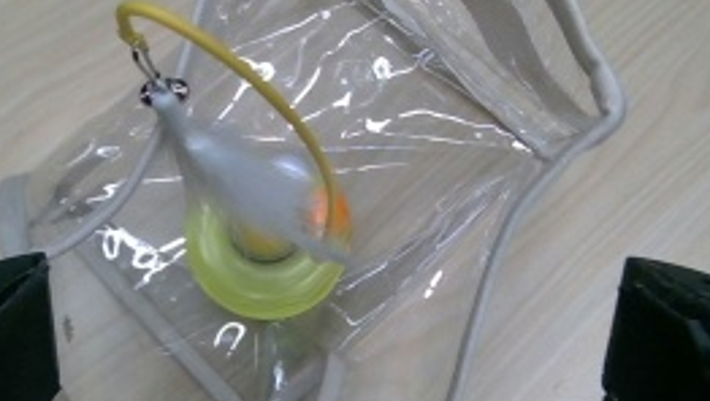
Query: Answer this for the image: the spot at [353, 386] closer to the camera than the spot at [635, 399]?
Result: no
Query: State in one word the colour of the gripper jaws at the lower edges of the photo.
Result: Black
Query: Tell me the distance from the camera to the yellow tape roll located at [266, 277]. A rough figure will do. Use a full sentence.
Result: The camera sees the yellow tape roll located at [266, 277] at a depth of 0.29 metres.
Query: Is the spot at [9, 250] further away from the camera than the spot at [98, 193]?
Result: no
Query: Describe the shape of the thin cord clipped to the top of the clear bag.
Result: It is bent into a curved arc.
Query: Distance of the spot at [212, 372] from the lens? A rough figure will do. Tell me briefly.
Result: The scene depth at the spot at [212, 372] is 0.32 metres.
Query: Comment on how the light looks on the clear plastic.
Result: Bright, scattered glare reflections
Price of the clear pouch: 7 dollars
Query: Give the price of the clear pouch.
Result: 7 dollars
